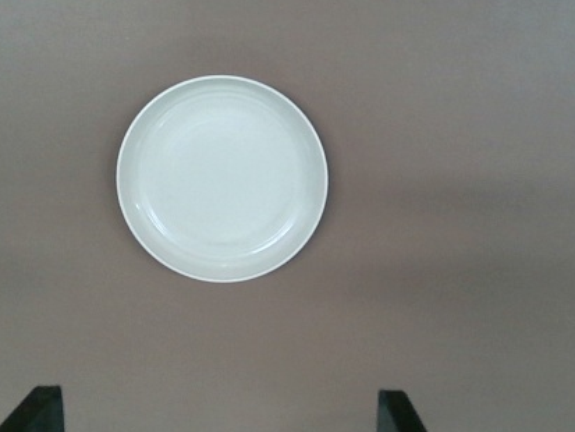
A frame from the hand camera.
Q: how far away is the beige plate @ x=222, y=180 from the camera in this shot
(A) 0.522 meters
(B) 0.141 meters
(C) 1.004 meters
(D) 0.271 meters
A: (A)
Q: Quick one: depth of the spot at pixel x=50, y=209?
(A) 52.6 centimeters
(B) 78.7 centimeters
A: (A)
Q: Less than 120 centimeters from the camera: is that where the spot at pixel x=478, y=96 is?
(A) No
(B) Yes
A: (B)
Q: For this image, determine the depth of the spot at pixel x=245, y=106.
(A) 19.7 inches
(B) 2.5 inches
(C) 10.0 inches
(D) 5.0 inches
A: (A)
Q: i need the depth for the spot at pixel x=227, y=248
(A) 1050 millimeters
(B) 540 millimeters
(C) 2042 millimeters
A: (B)
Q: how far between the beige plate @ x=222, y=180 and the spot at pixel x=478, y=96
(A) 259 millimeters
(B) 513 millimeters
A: (A)
